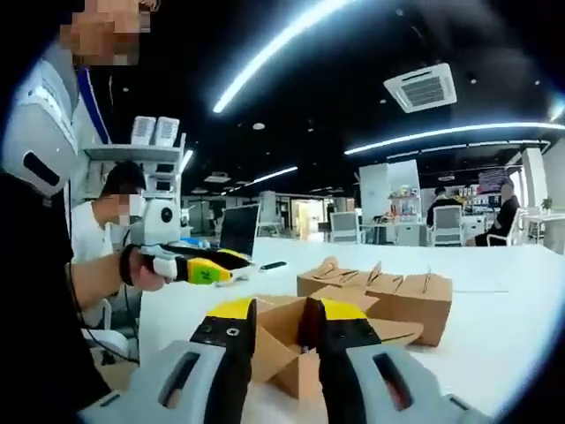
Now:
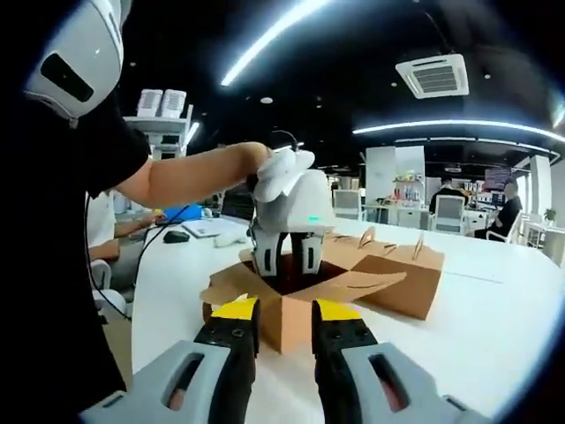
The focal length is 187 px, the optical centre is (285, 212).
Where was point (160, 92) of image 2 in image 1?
[153, 119]
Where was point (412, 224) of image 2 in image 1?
[411, 239]
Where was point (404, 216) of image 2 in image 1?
[403, 232]
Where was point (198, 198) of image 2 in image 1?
moved
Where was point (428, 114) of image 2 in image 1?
[418, 127]
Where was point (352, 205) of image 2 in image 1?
[350, 226]
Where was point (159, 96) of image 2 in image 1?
[152, 124]
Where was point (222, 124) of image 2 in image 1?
[215, 153]
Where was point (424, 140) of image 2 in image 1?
[415, 153]
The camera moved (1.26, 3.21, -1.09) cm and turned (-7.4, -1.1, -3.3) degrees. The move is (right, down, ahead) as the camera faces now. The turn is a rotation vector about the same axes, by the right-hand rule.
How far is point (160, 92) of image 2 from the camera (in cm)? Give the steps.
Match in image 1: (153, 119)
Lens distortion: too large to triangulate
Depth: about 157.0 cm
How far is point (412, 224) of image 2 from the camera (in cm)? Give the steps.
Match in image 1: (411, 239)
Lens distortion: too large to triangulate
Depth: about 254.9 cm
